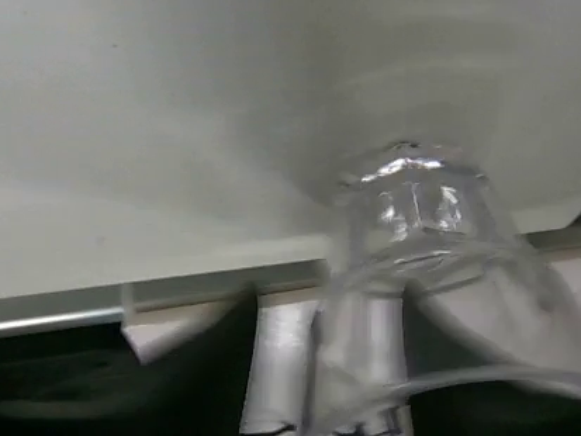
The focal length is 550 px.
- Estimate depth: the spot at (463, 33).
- It's about 10.5 cm away.
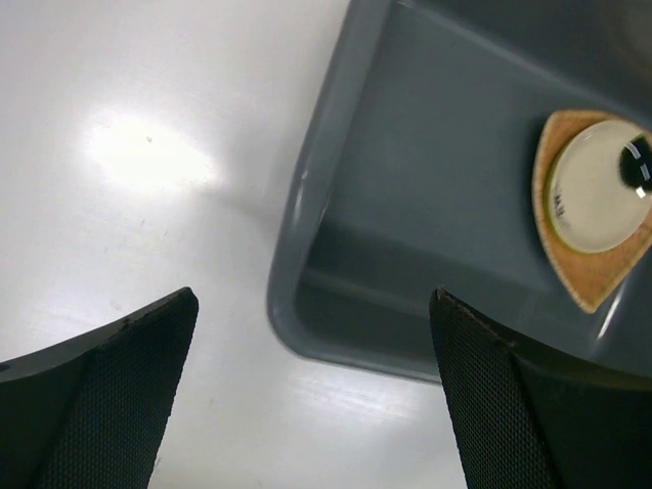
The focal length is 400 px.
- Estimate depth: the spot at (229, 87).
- It's about 39.1 cm away.
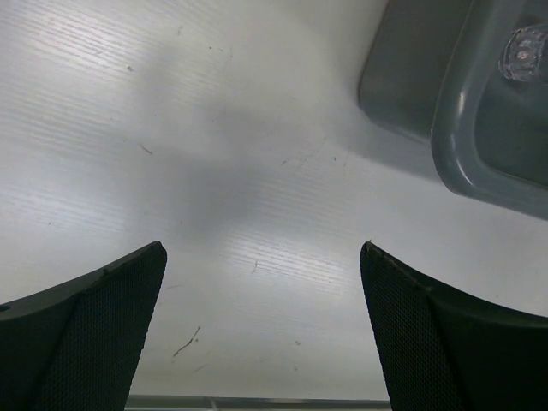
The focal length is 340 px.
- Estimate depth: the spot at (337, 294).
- It's about 37.4 cm away.
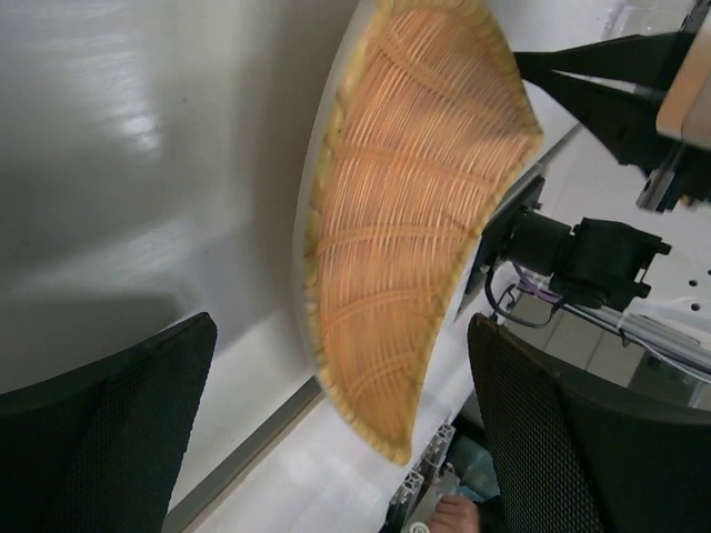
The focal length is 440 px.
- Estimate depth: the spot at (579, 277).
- It's about 43.6 cm away.
